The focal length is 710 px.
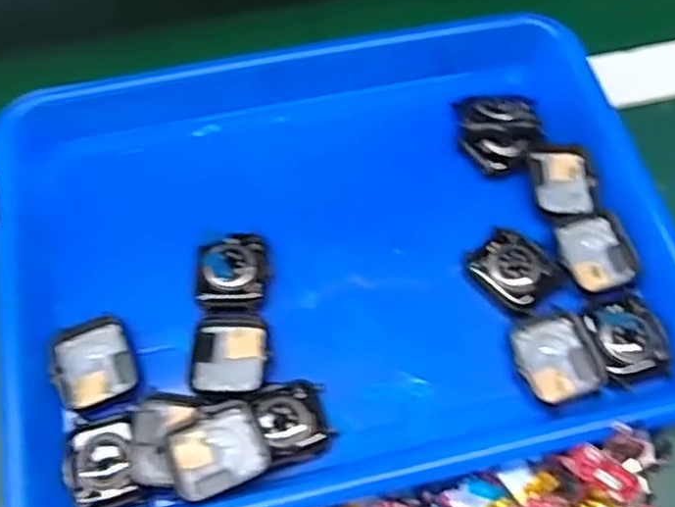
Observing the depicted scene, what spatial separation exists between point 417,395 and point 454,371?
0.02 m

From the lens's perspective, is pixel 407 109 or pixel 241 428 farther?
pixel 407 109

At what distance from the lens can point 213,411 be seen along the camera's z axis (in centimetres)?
31.8

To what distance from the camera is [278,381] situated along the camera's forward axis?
330 mm

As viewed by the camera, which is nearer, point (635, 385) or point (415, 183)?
point (635, 385)

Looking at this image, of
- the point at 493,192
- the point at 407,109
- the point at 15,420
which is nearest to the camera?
the point at 15,420

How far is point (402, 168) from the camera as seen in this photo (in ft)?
1.32

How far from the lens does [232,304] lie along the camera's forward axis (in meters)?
0.35

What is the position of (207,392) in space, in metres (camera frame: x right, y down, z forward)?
(-0.060, 0.064, 0.326)

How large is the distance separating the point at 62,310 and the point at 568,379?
24.8cm

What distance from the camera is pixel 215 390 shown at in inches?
12.90

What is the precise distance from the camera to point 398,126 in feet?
1.38

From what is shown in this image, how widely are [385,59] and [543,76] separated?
0.308ft

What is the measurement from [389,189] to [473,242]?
0.185 feet

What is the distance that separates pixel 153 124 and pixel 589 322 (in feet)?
0.84

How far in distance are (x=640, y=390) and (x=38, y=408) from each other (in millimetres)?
278

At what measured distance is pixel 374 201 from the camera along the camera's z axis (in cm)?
39.1

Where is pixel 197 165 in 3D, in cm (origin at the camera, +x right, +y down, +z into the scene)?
(-7.9, -4.9, 40.2)

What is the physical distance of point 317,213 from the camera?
0.39m

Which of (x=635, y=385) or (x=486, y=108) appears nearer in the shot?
(x=635, y=385)

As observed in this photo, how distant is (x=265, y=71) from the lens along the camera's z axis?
430mm

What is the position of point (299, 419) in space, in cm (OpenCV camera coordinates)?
(-1.7, 7.6, 32.2)

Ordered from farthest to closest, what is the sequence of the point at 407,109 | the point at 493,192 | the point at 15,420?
the point at 407,109
the point at 493,192
the point at 15,420
